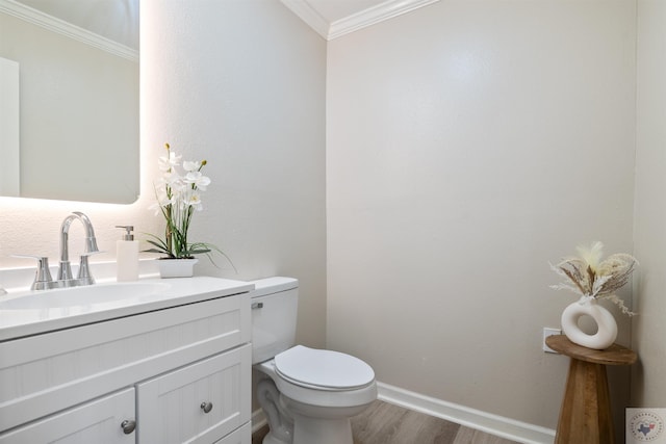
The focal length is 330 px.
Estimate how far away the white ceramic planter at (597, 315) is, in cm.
130.7
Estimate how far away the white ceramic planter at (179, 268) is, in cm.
126.2
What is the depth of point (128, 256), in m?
1.147
